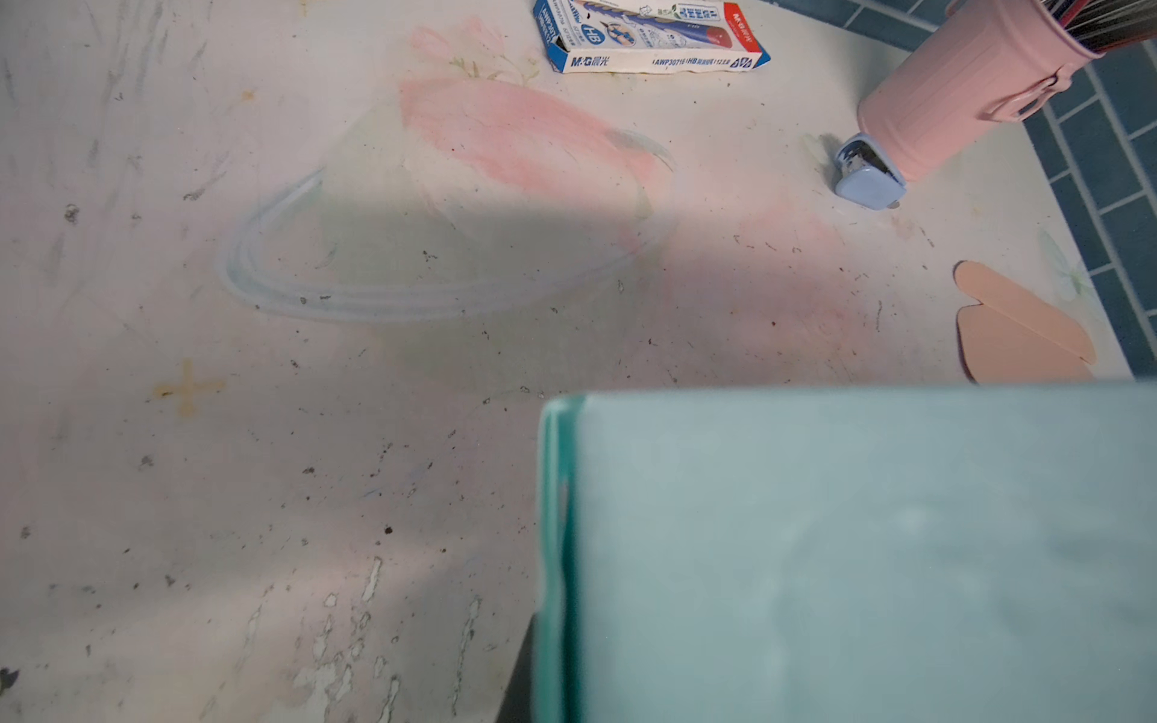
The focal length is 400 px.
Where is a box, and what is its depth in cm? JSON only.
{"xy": [608, 36], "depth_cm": 28.1}
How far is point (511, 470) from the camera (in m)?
0.20
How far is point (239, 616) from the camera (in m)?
0.16
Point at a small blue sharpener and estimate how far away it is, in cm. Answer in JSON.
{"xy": [874, 184], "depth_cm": 33.4}
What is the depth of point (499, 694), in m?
0.18
